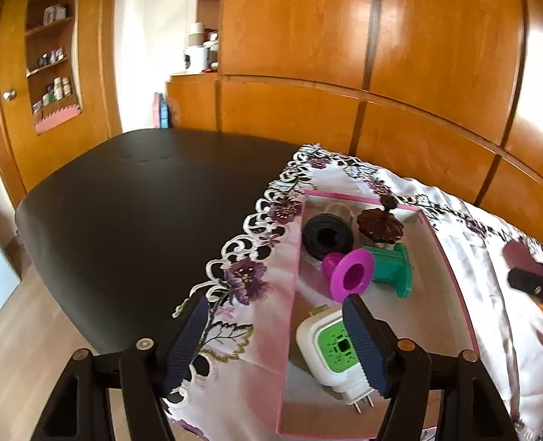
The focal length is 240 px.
[request] I'm trying to figure out how much farther back the surface at column 217, row 174 is than the surface at column 201, row 368. Any idea?
[reply] 26.6 cm
[request] I'm trying to figure out how much farther back the surface at column 276, row 197 is than the surface at column 239, row 321. Any idea?
[reply] 16.7 cm
[request] I'm trying to figure out how much farther back the surface at column 419, row 65 is than the surface at column 214, row 330. Any idea?
[reply] 16.8 cm
[request] Looking at this photo, what's the depth of the surface at column 215, row 423?
[reply] 13.2 cm
[request] Measure the straight-line distance from the surface at column 201, row 368 to the surface at column 276, row 197.
[reply] 27.0 cm
